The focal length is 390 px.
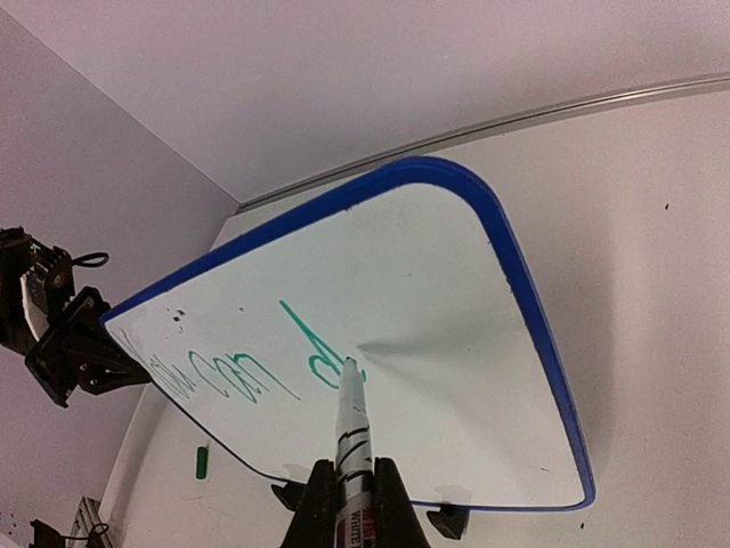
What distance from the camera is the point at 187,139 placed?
72.8cm

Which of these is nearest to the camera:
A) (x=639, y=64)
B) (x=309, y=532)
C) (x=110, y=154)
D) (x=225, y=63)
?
(x=309, y=532)

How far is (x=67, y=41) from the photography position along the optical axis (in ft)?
1.737

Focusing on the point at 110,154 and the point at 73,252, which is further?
the point at 110,154

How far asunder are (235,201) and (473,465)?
2.721ft

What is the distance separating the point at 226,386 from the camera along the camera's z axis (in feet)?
0.723

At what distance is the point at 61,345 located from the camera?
0.844ft

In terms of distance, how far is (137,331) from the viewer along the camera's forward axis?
0.762ft

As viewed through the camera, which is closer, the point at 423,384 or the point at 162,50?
the point at 423,384

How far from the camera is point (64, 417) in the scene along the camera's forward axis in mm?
577

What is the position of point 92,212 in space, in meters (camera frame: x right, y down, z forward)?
(-0.517, -0.121, 0.648)

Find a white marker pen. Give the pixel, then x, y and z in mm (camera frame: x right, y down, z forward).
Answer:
(350, 440), at (-1, 43, 97)

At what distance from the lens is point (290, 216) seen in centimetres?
11.8

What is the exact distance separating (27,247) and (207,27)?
38.5cm

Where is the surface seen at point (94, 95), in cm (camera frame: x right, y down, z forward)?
(-54.6, -37.4, 63.6)

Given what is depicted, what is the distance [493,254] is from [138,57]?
71.4cm

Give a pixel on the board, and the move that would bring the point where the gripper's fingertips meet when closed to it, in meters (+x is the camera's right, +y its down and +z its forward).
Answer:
[456,343], offset (0.031, -0.029, 0.031)

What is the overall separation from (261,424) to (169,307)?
0.329 ft

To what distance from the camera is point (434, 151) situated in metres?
0.506
